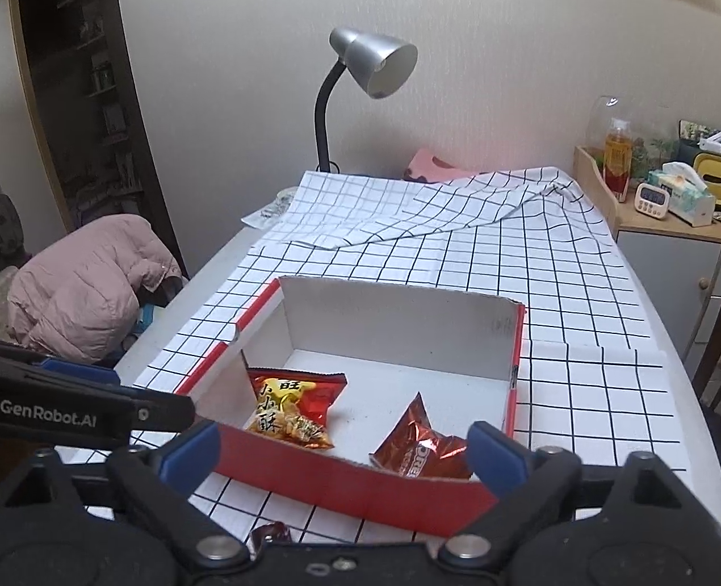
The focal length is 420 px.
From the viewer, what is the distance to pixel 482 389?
1.483ft

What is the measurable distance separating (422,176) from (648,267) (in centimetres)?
57.9

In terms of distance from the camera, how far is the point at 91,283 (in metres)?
0.948

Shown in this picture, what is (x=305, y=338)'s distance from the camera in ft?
1.729

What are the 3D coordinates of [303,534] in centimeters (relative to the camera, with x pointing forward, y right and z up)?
(32.8, -5.0, -21.2)

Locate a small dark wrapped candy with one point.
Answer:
[272,534]

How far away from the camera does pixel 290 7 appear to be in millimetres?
917

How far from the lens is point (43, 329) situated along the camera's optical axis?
2.875 ft

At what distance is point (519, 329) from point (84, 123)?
3.721 m

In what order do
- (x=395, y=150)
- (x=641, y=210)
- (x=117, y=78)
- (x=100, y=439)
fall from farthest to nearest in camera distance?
(x=117, y=78)
(x=395, y=150)
(x=641, y=210)
(x=100, y=439)

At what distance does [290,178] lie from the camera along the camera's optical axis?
1.186 meters

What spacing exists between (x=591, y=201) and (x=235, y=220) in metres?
1.026

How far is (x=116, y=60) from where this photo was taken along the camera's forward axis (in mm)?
2202

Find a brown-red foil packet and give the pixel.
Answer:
(420, 449)

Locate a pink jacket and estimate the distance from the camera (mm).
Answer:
(88, 287), 939 mm

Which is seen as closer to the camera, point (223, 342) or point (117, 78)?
point (223, 342)

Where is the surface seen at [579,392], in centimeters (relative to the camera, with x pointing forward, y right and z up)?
(42.8, 25.2, -10.8)

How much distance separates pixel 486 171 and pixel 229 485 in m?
0.981

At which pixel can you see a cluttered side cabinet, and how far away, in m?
(669,267), 0.729 m

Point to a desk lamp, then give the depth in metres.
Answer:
(366,83), 0.745 metres

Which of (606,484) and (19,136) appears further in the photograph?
(19,136)

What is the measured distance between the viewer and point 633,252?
733 mm
